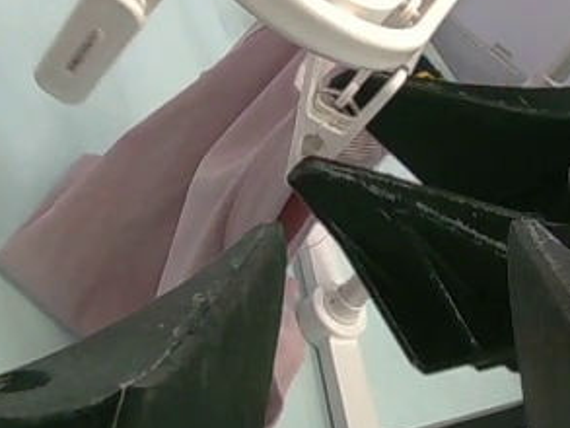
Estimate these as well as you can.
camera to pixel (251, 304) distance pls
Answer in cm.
12 cm
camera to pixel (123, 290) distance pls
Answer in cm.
58 cm
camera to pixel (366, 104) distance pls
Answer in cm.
25 cm
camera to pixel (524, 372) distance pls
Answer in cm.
13 cm
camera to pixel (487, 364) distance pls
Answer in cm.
25 cm
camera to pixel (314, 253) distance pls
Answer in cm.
73 cm
